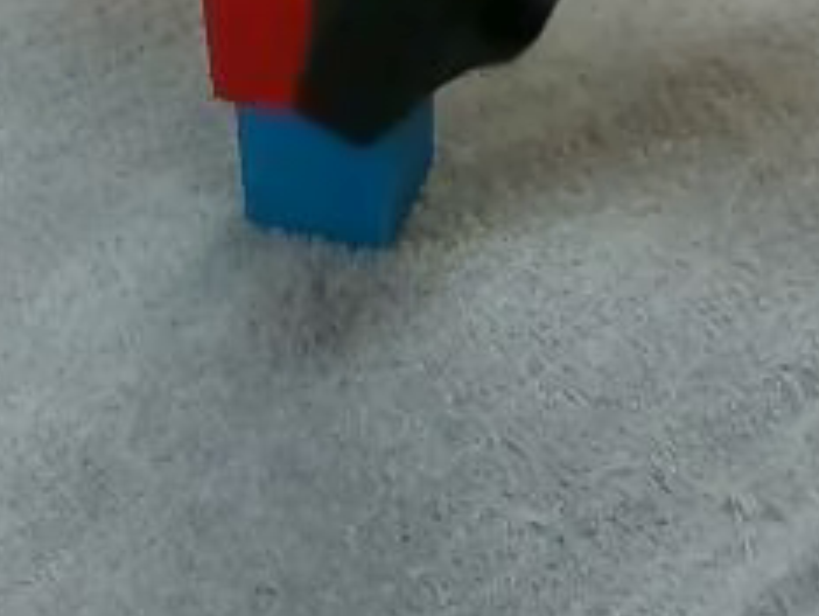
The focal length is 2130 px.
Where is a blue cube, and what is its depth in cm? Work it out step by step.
Position in the image: (334, 176)
Endpoints: (241, 182), (423, 175)
Size in pixels = √((423 - 241)² + (182 - 175)²) = 182 px
Physical size ≈ 4.6 cm
Depth = focal length · physical size / size in pixels = 2130 · 4.6 / 182 = 53.8 cm
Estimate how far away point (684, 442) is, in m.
0.503
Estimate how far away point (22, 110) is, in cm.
57.9
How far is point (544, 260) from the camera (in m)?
0.544
